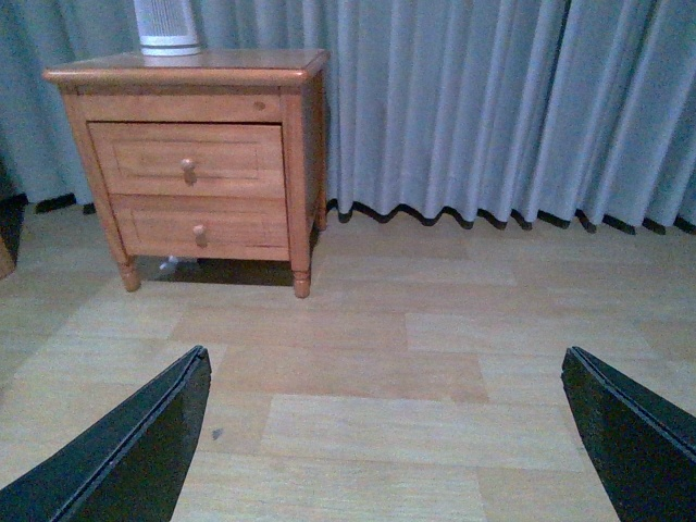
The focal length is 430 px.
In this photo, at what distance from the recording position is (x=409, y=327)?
3.133 ft

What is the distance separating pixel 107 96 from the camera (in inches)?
31.51

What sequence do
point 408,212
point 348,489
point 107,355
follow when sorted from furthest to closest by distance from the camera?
point 408,212
point 107,355
point 348,489

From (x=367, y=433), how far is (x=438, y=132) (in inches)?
31.25

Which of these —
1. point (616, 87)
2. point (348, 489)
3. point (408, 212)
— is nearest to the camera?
point (348, 489)

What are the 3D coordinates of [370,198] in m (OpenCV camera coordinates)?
(0.064, -0.199, 1.275)

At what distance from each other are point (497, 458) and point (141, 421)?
706 mm

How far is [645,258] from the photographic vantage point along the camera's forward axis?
119.4cm

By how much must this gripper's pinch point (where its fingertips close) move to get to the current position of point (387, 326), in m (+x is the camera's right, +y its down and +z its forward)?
(0.079, 0.111, 0.859)

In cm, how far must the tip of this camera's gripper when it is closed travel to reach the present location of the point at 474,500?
62.3

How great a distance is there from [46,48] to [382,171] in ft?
3.06

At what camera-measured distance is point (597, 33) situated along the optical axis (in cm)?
101.9

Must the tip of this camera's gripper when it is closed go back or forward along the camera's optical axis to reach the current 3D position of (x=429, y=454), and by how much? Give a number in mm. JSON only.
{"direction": "forward", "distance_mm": 577}

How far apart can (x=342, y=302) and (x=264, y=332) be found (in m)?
0.20

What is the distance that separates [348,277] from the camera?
1125 mm

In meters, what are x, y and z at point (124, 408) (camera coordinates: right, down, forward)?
(-0.041, 0.026, 0.078)

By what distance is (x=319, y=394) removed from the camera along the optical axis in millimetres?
786

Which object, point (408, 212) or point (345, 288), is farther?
point (408, 212)

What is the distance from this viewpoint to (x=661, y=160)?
3.599ft

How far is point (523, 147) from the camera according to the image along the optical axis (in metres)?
1.16

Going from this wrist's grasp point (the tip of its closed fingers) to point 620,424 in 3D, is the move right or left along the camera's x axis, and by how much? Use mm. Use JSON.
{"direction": "right", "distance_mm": 44}

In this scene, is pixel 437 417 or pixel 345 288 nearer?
pixel 437 417

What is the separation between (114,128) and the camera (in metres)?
0.83

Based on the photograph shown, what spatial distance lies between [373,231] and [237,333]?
1.866ft

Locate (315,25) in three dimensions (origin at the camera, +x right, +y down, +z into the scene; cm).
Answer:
(-7.7, -56.8, 101.4)

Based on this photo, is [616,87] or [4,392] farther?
[616,87]

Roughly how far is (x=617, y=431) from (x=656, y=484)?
1.0 centimetres
